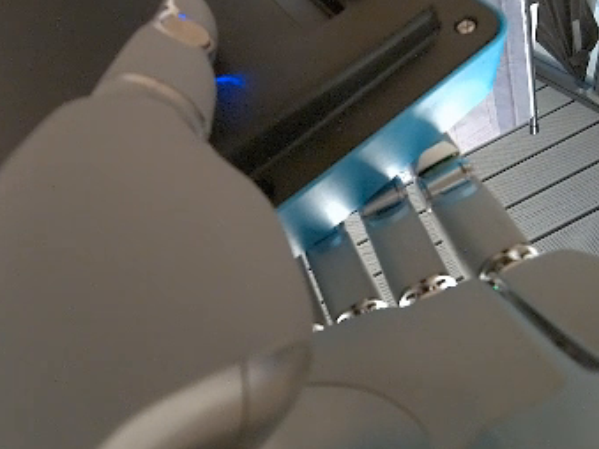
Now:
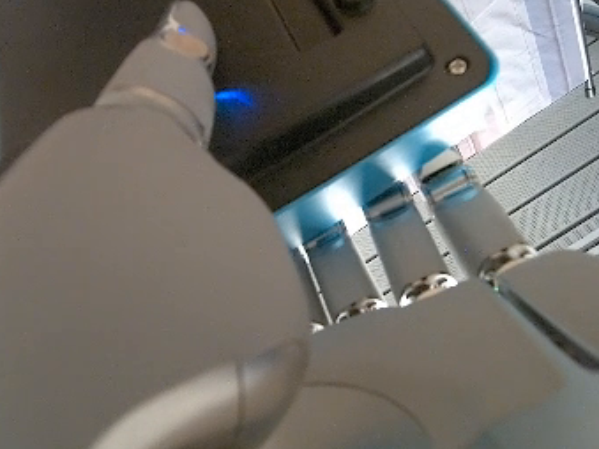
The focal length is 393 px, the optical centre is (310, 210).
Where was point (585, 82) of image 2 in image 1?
[531, 119]
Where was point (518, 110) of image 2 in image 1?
[469, 136]
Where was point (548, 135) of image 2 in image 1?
[495, 167]
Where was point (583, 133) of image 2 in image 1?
[525, 169]
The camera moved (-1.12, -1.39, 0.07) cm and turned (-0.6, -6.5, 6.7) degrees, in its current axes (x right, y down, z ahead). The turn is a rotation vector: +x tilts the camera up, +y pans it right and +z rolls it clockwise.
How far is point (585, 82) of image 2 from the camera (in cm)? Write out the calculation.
Match in image 1: (531, 119)
Lens distortion: small, but non-square pixels can throw off triangulation
Depth by eye ≈ 108.3 cm
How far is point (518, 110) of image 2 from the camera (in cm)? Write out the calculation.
Match in image 1: (469, 136)
Lens distortion: small, but non-square pixels can throw off triangulation
Depth by eye ≈ 103.3 cm
